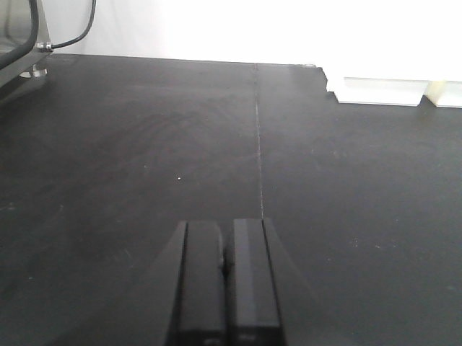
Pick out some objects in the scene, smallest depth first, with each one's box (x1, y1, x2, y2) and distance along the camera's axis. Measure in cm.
- white box: [323, 68, 429, 107]; 58.4 cm
- gray metal machine: [0, 0, 50, 87]; 64.7 cm

